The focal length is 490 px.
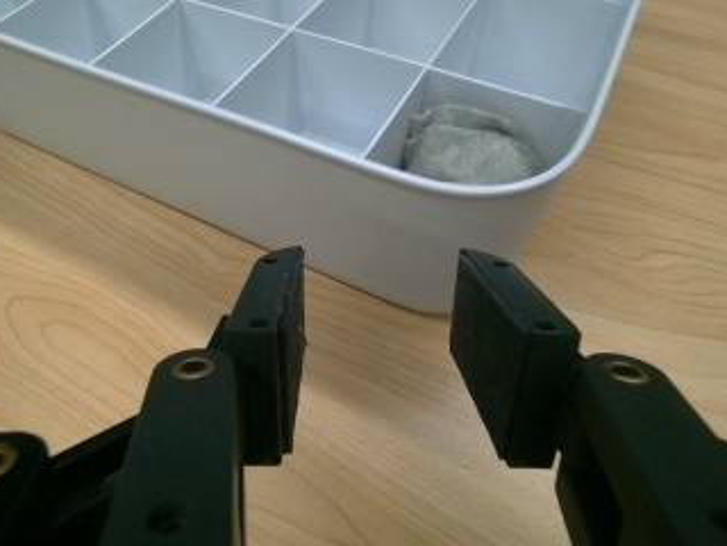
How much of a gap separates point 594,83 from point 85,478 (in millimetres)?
198

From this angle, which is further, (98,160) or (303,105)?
(303,105)

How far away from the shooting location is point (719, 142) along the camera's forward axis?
0.820 feet

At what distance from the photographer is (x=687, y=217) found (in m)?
0.223

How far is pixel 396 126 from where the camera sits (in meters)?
0.182

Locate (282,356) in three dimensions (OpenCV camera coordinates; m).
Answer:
(-0.013, 0.013, 0.077)

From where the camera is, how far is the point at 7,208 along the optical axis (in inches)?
8.84

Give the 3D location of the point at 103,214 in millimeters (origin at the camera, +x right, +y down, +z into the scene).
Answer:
(-121, -27, 222)

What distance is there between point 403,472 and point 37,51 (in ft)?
0.609

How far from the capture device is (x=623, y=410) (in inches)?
2.53

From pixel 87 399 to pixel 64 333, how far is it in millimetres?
32

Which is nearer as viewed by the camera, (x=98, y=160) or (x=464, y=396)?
(x=464, y=396)

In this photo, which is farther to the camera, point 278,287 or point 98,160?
point 98,160

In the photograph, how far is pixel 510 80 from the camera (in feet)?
0.866

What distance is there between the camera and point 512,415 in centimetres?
7.9

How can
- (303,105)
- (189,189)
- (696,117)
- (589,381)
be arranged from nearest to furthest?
(589,381), (189,189), (303,105), (696,117)

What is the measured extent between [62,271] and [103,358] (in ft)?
0.163

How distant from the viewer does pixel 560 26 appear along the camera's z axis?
0.763 feet

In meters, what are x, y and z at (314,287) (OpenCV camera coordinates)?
(-0.020, 0.006, 0.202)

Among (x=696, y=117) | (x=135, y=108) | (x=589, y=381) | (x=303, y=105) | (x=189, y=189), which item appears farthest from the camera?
(x=696, y=117)

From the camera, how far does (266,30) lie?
210mm

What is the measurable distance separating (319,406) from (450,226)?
0.081 m

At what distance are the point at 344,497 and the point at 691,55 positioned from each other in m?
0.303
